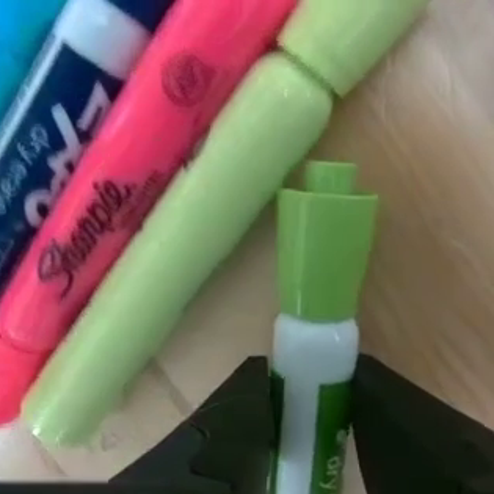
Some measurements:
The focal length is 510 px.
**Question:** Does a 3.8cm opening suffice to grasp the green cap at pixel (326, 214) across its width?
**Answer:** yep

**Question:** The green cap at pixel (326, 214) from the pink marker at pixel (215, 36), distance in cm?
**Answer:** about 3.6cm

